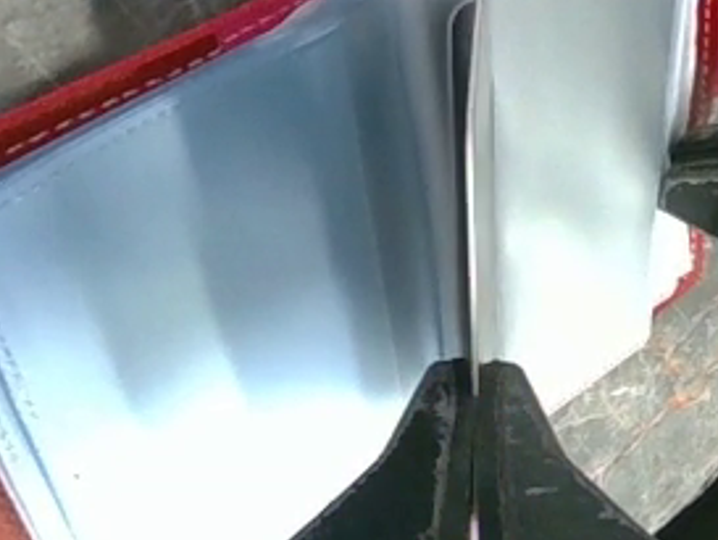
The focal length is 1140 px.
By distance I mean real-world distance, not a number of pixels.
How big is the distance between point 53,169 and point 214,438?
0.163 feet

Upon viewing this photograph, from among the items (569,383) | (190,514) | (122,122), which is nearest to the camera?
(122,122)

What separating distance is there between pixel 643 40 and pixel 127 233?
96mm

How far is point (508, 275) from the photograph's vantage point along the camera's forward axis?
0.192 meters

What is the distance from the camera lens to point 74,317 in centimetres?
14.3

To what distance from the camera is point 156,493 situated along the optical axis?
0.532 feet

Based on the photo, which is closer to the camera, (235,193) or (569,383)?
(235,193)

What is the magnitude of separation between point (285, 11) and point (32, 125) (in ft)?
0.119

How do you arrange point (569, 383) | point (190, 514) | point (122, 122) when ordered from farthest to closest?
point (569, 383), point (190, 514), point (122, 122)

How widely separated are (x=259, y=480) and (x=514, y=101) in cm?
7.0

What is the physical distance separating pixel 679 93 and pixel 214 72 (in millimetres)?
96

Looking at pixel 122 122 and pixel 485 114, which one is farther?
pixel 485 114

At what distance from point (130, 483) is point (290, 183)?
0.150 ft

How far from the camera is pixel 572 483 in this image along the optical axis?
0.103 meters

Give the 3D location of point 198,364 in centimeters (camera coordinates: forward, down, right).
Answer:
(15.9, 1.3, -2.1)

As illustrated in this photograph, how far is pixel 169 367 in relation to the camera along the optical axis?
0.156 m

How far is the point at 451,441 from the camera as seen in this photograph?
0.377 feet

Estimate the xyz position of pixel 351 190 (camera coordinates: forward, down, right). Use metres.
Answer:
(0.167, -0.012, -0.001)

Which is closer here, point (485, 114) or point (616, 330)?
point (485, 114)

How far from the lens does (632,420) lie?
26.0cm

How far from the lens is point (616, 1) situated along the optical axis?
0.183 meters

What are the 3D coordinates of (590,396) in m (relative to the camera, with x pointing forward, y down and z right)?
(0.243, 0.027, 0.050)

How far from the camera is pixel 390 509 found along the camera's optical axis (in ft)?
0.317
